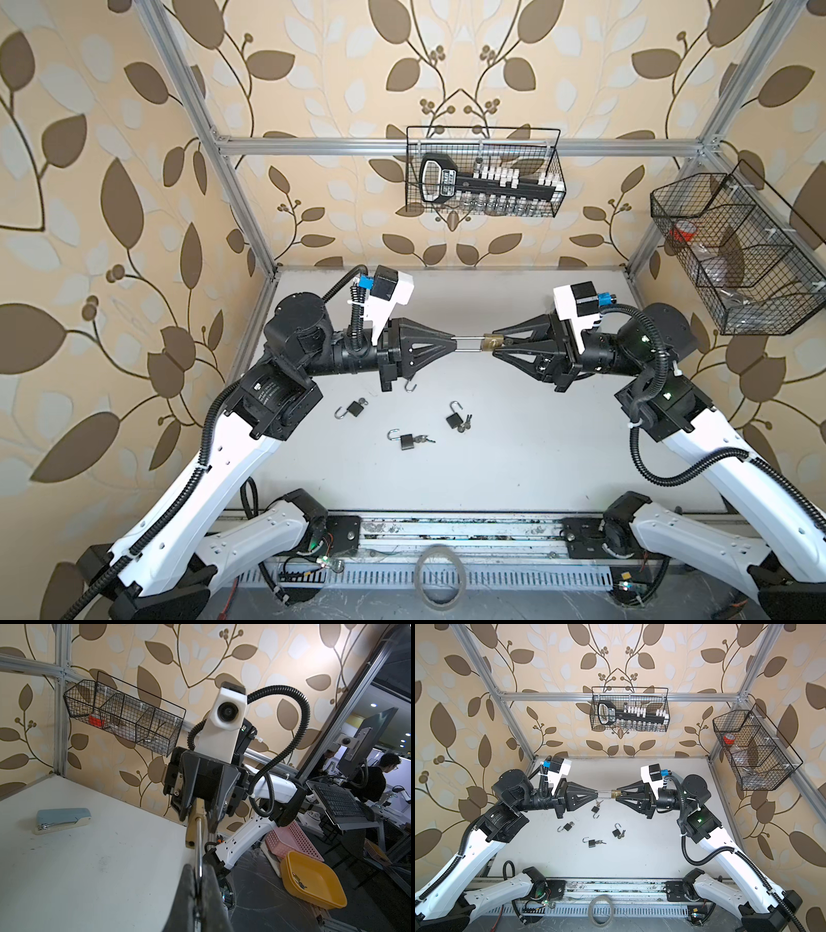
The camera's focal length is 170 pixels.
Input: Distance, point <50, 770> to the blue stapler seen at <62, 820>? [meters]
Output: I get 0.369 m.
Input: Distance, point <7, 823> to point <135, 830>? [meters]
Output: I get 0.379 m.
Input: Distance, point <317, 740> to point <33, 657>? [meters]
Output: I get 1.041 m.
